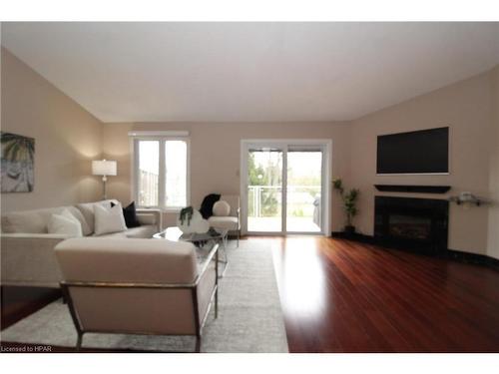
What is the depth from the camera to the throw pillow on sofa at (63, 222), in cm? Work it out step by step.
Edge pixels: (47, 225), (81, 225)
Actual span across the line of sight ~ 35.3 cm
Span in pixels = 81 - 47 = 34 px
Focal length ~ 210 px
Depth = focal length * actual span / span in pixels = 210 * 35.3 / 34 = 218.0 cm
